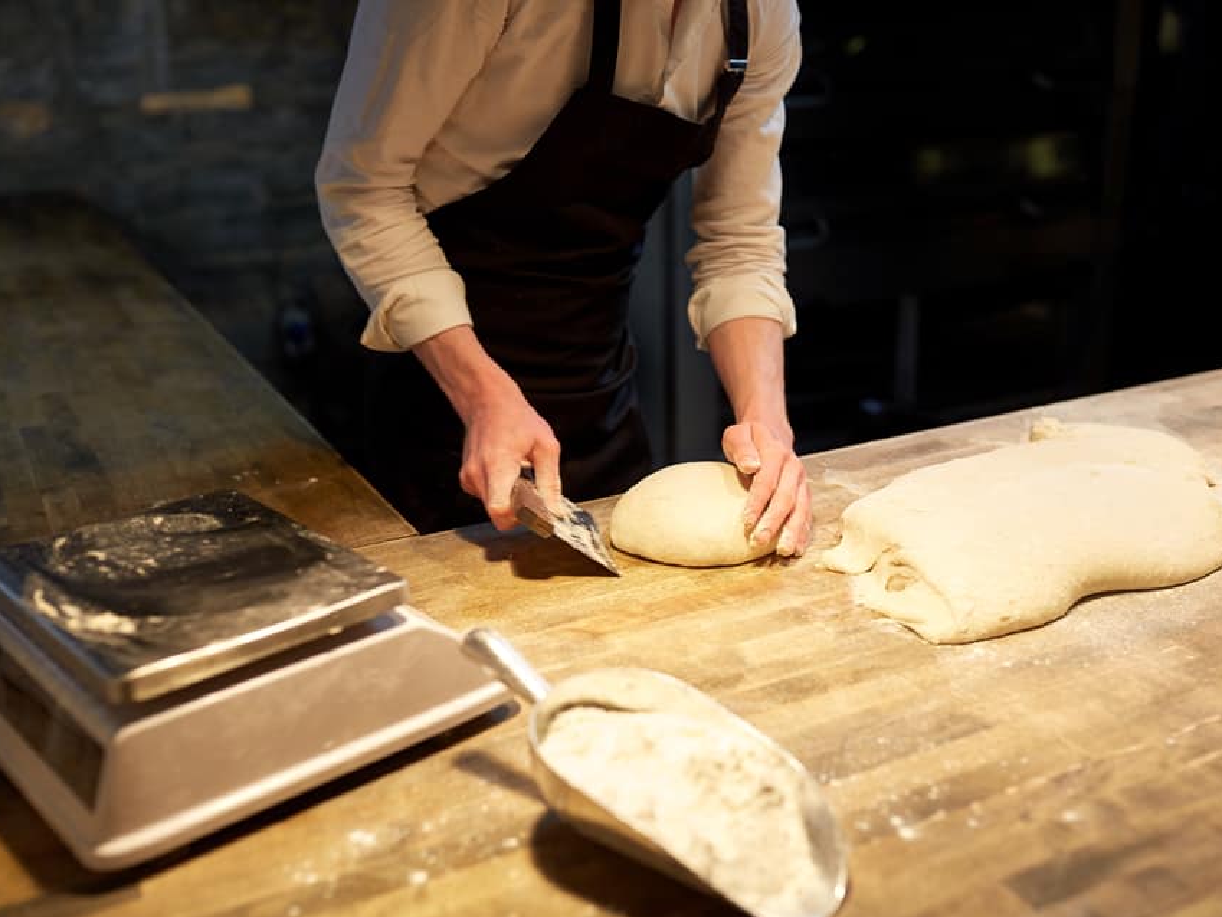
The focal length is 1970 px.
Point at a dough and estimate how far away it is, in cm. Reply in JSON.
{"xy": [1034, 531], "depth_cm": 184.8}
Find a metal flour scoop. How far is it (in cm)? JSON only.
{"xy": [678, 786], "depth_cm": 146.2}
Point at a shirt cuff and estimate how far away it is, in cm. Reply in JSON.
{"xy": [416, 311], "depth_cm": 200.4}
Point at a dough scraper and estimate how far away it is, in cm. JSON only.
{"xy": [560, 523], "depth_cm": 185.3}
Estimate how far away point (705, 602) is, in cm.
182.0
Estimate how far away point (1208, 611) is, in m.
1.797
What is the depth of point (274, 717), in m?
1.499
